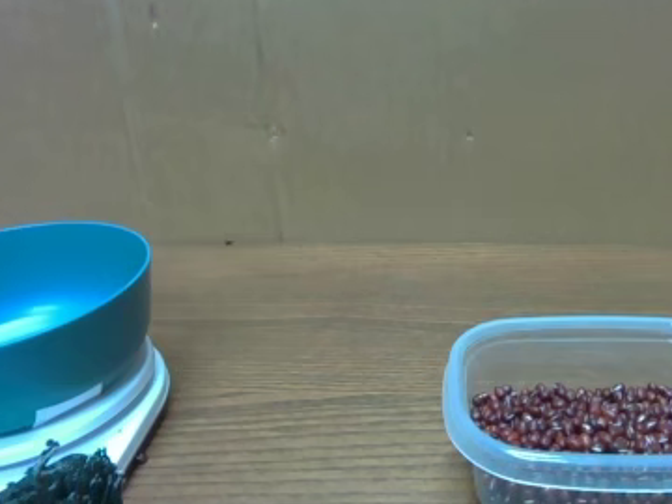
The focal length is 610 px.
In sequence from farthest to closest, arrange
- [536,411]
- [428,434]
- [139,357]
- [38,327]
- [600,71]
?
[600,71]
[38,327]
[139,357]
[428,434]
[536,411]

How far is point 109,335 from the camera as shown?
346 millimetres

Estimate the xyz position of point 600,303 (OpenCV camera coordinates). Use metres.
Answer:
(0.222, 0.043, 0.485)

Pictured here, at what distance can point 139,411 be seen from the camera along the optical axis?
0.38 meters

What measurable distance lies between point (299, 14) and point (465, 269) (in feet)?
0.91

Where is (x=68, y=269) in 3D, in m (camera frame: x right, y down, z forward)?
(-0.182, 0.013, 0.445)

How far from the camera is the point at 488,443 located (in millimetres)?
253

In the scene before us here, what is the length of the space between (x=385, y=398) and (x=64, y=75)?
45.2 centimetres

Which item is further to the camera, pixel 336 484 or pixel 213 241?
pixel 213 241

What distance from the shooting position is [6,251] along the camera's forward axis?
0.44 meters

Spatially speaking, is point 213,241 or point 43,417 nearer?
point 43,417

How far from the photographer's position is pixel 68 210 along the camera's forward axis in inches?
26.90

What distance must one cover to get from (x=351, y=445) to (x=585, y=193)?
36.1cm

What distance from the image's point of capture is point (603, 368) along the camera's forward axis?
33.4 cm

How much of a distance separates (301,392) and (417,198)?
0.871 ft

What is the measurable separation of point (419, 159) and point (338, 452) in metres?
0.32

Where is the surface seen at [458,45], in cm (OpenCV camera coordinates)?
(11.1, -18.6, 54.2)

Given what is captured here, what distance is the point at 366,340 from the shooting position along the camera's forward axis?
46.7 centimetres

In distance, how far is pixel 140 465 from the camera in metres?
0.37

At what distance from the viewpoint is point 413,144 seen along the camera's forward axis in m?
0.59

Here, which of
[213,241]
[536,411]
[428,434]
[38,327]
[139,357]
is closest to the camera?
[536,411]

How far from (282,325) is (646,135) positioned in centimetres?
37.7

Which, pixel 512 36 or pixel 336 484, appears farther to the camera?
pixel 512 36
